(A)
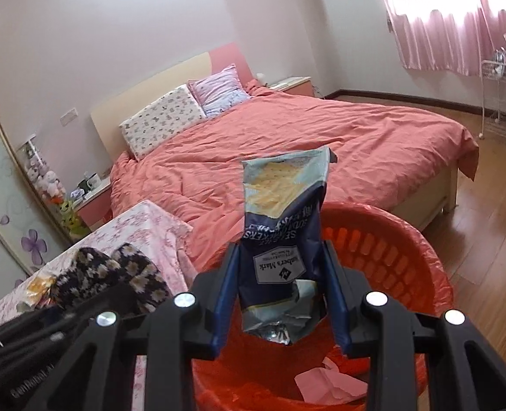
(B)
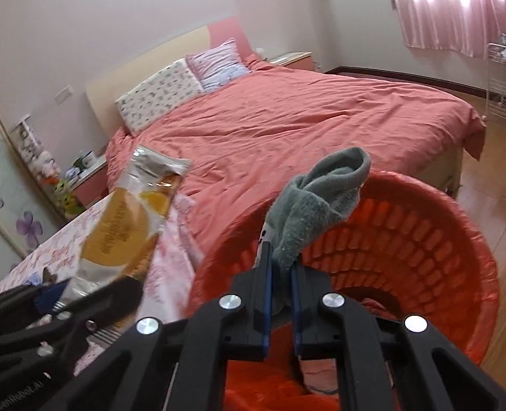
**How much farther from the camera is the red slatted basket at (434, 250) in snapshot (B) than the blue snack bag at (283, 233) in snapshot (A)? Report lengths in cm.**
12.0 centimetres

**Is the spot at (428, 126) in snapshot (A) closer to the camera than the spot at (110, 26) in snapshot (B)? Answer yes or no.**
yes

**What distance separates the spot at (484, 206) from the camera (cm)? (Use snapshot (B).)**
about 87.4 centimetres

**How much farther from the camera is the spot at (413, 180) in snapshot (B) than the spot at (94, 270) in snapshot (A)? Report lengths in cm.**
9.6 centimetres

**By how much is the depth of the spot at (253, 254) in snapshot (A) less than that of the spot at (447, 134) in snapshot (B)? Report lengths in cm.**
57.8 centimetres

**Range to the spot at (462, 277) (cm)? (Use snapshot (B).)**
about 17.9 centimetres

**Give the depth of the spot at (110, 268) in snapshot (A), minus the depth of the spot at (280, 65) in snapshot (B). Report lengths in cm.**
-173.4 centimetres

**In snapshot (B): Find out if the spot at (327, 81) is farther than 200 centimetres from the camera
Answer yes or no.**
no

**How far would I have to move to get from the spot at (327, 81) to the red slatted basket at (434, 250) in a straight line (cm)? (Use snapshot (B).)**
about 131.6 centimetres

